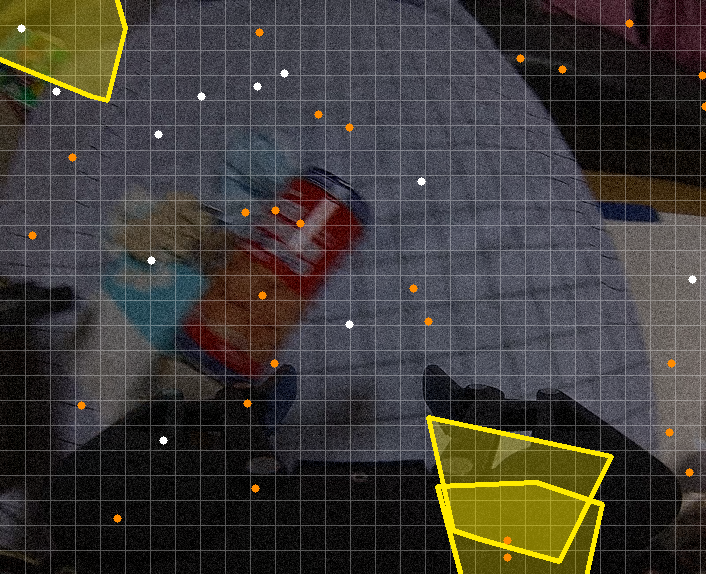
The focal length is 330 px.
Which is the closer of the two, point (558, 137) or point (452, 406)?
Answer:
Point (452, 406).
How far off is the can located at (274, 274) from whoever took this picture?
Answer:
19.0 centimeters.
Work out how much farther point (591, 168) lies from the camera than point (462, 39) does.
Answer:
28.1 centimeters.
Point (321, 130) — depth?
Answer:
29.9 centimeters.
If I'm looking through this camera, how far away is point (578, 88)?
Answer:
48.3 centimeters.
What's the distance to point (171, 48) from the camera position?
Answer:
39.1 centimeters.
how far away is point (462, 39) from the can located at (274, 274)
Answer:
57.0 centimeters.
